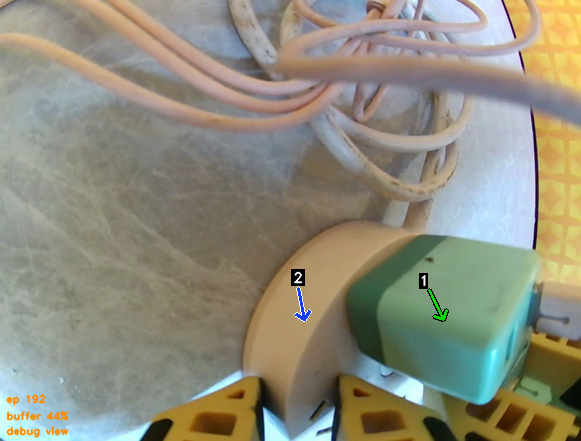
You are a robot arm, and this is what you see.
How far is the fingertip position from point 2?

0.025m.

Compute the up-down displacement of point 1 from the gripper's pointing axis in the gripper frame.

Up: 0.040m.

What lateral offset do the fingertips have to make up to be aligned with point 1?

Right: 0.031m.

